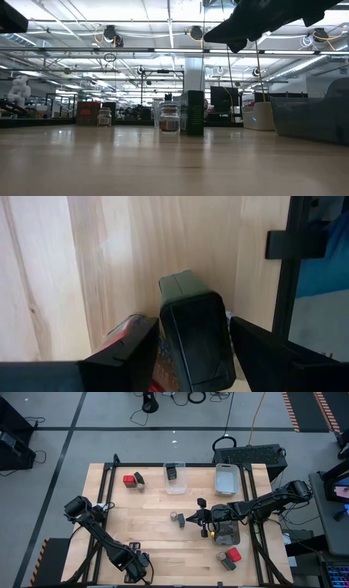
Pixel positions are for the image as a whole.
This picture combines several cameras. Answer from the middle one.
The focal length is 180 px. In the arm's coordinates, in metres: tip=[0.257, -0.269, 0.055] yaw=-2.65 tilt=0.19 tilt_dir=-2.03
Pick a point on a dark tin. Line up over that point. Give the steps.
Dark tin: pixel (194, 338)
Going straight down, the gripper lands at: (192, 326)
Gap right in the image ≈ -0.004 m
Gap up in the image ≈ 0.005 m, after correcting for the viewing angle (in raw pixels, the point is below the landing spot)
Image right, in the arm's axes = (cos(yaw), sin(yaw)) = (cos(-2.65), sin(-2.65)) = (-0.882, -0.472)
Image up, in the arm's axes = (-sin(yaw), cos(yaw)) = (0.472, -0.882)
Move = gap right · image right + gap up · image up = -0.004 · (-0.882, -0.472) + 0.005 · (0.472, -0.882) = (0.006, -0.003) m
New position = tip + move = (0.257, -0.269) + (0.006, -0.003) = (0.263, -0.272) m
Distance to move = √(0.006² + (-0.003)²) = 0.007 m
Lined up before moving (within 0.02 m)? 0.007 < 0.02, so yes
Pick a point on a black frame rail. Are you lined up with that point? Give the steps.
Black frame rail: pixel (284, 277)
Going straight down, the gripper lands at: (192, 326)
Gap right in the image ≈ 0.102 m
Gap up in the image ≈ 0.021 m
Image right, in the arm's axes = (cos(yaw), sin(yaw)) = (cos(-2.65), sin(-2.65)) = (-0.882, -0.472)
Image up, in the arm's axes = (-sin(yaw), cos(yaw)) = (0.472, -0.882)
Move = gap right · image right + gap up · image up = 0.102 · (-0.882, -0.472) + 0.021 · (0.472, -0.882) = (-0.080, -0.067) m
New position = tip + move = (0.257, -0.269) + (-0.080, -0.067) = (0.177, -0.336) m
Distance to move = √((-0.080)² + (-0.067)²) = 0.104 m
Lined up (within 0.02 m)? 0.104 ≥ 0.02, so no
